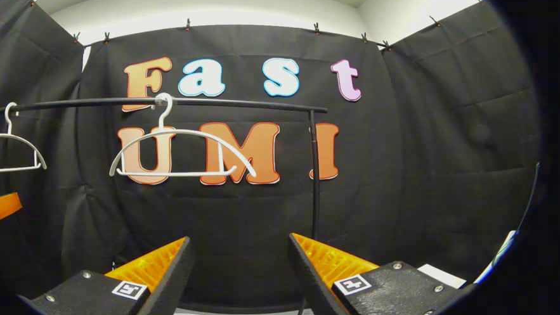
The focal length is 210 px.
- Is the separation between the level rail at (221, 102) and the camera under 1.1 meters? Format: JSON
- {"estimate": true}
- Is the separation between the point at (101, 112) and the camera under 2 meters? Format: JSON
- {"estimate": true}
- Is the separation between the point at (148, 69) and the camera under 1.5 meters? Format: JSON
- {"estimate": true}
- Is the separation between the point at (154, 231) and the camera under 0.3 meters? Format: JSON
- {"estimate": false}
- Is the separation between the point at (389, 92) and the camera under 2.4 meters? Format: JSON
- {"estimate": true}
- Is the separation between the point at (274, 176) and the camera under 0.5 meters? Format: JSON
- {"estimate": false}
